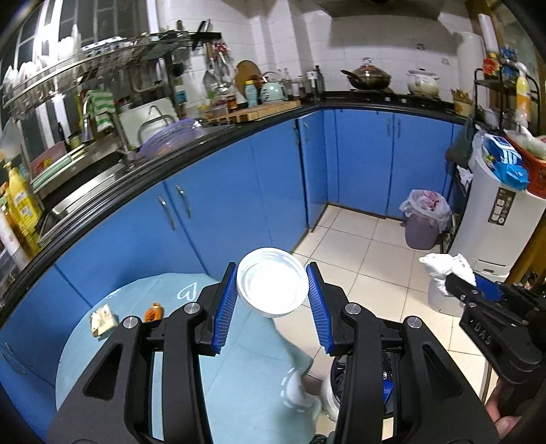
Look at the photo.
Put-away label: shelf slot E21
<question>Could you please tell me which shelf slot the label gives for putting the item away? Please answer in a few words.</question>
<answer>Shelf slot E21</answer>
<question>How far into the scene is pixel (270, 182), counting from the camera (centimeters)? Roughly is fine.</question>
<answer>91</answer>
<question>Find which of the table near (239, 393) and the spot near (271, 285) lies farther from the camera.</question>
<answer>table</answer>
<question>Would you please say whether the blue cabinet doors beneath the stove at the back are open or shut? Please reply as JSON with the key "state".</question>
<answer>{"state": "shut"}</answer>
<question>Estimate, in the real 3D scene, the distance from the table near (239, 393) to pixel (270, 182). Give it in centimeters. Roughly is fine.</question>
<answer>80</answer>
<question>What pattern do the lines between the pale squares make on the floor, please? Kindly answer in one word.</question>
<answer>Grid</answer>
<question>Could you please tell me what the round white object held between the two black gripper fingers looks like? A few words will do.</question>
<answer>A round white plate or lid</answer>
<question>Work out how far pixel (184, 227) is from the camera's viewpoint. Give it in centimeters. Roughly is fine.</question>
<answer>60</answer>
